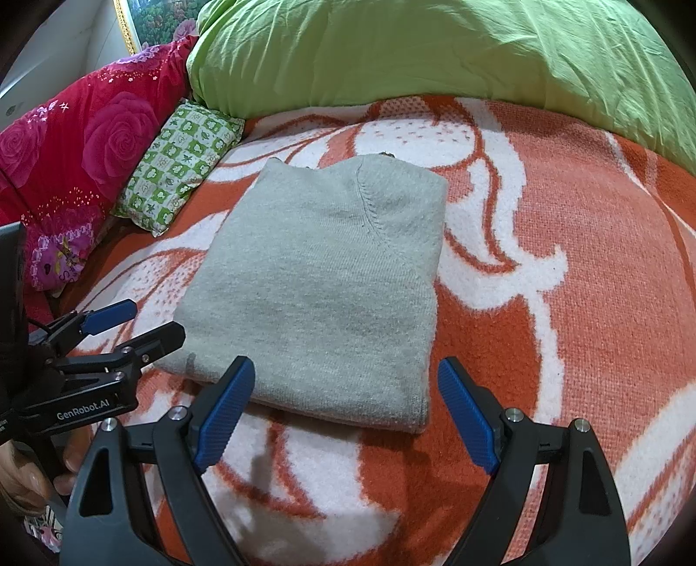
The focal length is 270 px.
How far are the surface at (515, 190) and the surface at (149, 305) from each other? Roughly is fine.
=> 50 centimeters.
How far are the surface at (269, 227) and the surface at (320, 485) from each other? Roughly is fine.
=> 21 centimeters.
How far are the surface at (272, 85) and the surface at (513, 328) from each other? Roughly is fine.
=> 57 centimeters.
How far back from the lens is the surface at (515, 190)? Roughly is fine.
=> 26 centimeters.
